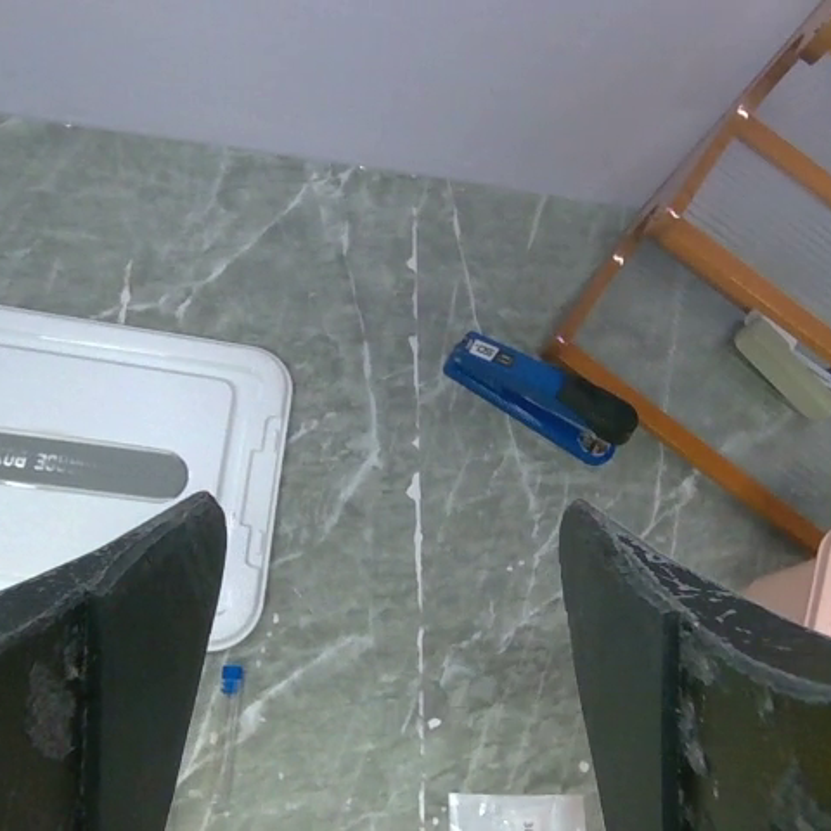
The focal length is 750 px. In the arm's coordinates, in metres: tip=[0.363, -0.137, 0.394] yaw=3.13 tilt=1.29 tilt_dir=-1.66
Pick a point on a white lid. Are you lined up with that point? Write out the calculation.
White lid: at (18, 428)
Spot straight below the gripper: (262, 660)
Offset right in the picture ~ -0.174 m
Offset up in the picture ~ 0.138 m
Picture right, in the arm's axes = (cos(yaw), sin(yaw)) = (cos(3.13), sin(3.13)) = (-1.000, 0.012)
Picture up, in the arm's axes = (-sin(yaw), cos(yaw)) = (-0.012, -1.000)
Move = offset right * picture right + offset up * picture up = -0.174 * (-1.000, 0.012) + 0.138 * (-0.012, -1.000) = (0.172, -0.140) m
Target = tip + move = (0.363, -0.137) + (0.172, -0.140) = (0.535, -0.277) m
Distance to move = sqrt(0.172**2 + (-0.140)**2) = 0.222 m
Lined up (within 0.02 m)? 0.222 >= 0.02, so no
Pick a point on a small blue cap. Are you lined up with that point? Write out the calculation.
Small blue cap: at (232, 674)
Spot straight below the gripper: (262, 660)
Offset right in the picture ~ -0.019 m
Offset up in the picture ~ -0.010 m
Picture right, in the arm's axes = (cos(yaw), sin(yaw)) = (cos(3.13), sin(3.13)) = (-1.000, 0.012)
Picture up, in the arm's axes = (-sin(yaw), cos(yaw)) = (-0.012, -1.000)
Move = offset right * picture right + offset up * picture up = -0.019 * (-1.000, 0.012) + (-0.010) * (-0.012, -1.000) = (0.019, 0.010) m
Target = tip + move = (0.363, -0.137) + (0.019, 0.010) = (0.382, -0.127) m
Distance to move = sqrt(0.019**2 + 0.010**2) = 0.021 m
Lined up (within 0.02 m)? 0.021 >= 0.02, so no
